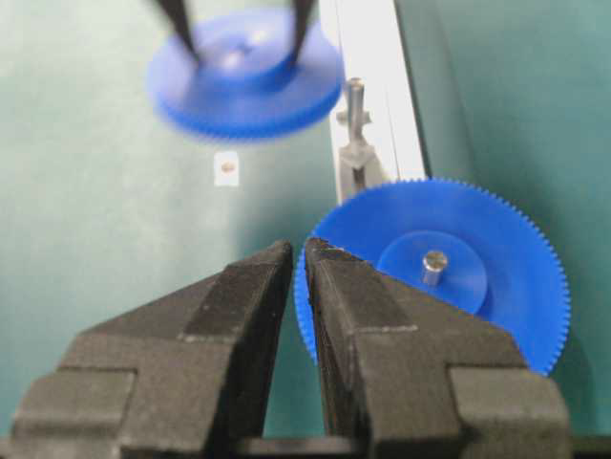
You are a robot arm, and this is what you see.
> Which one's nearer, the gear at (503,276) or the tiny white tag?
gear
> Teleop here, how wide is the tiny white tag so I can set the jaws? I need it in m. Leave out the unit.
0.019
